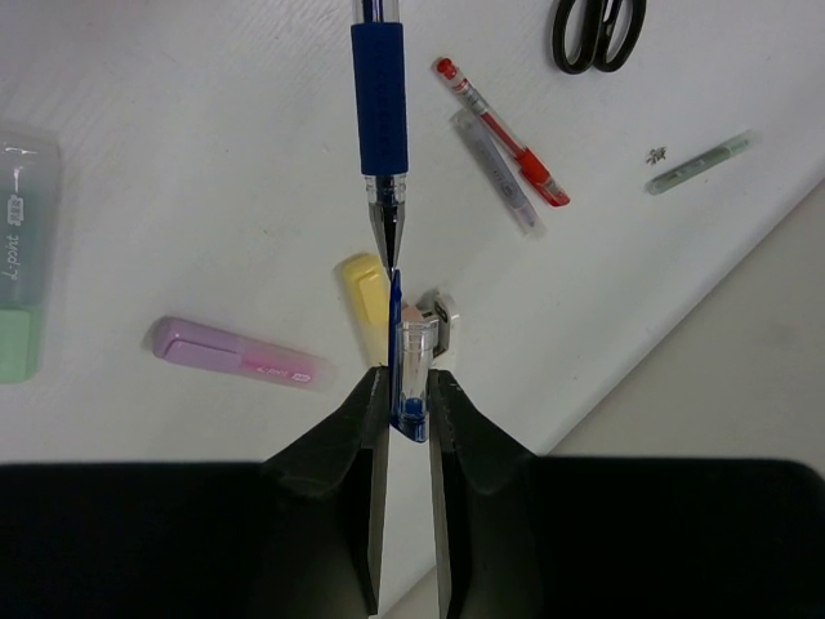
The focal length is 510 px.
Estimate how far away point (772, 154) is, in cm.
46.9
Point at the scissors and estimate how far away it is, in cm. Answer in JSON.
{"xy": [597, 32], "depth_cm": 28.6}
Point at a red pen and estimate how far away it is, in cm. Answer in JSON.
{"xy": [534, 170], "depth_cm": 32.7}
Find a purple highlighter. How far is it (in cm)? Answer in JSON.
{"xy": [184, 342], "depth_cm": 26.7}
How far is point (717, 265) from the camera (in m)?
0.544
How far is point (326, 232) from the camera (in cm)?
28.7
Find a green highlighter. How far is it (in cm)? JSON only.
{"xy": [30, 161], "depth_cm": 19.9}
